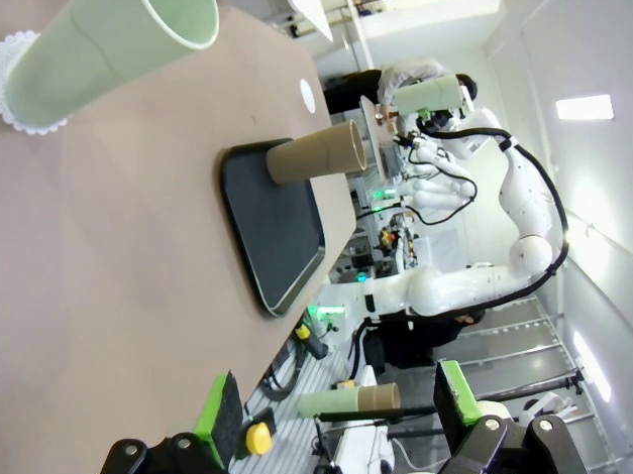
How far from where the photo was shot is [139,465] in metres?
0.078

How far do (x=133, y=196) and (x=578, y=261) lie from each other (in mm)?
3686

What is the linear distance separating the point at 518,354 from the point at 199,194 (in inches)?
162.82

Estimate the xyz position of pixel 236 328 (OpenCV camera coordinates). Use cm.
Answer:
(-10.2, 11.6, 45.3)

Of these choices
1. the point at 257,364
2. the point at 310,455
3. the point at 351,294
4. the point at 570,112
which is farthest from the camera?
the point at 570,112

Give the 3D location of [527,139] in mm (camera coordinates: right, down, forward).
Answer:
(2500, -1168, 3785)

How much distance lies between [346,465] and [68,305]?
95.8 cm

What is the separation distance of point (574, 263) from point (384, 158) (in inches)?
88.79

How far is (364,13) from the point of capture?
3.741 metres

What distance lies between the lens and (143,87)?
0.356 m

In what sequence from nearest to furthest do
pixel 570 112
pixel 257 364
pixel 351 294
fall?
1. pixel 257 364
2. pixel 351 294
3. pixel 570 112

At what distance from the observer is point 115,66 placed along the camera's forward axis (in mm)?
177

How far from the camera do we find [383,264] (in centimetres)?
257.2

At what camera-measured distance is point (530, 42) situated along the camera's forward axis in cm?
291.1

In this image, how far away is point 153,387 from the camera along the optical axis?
0.983ft

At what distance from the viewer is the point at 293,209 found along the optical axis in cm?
69.7

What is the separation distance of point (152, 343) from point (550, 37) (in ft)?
11.862

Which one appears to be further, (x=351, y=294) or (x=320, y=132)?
(x=351, y=294)

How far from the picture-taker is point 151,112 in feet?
1.198

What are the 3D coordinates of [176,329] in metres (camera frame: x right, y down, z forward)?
(-0.143, 0.093, 0.349)

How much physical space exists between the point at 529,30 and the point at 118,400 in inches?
160.07

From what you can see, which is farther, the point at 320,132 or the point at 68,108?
the point at 320,132

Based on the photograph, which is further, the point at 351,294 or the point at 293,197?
the point at 351,294
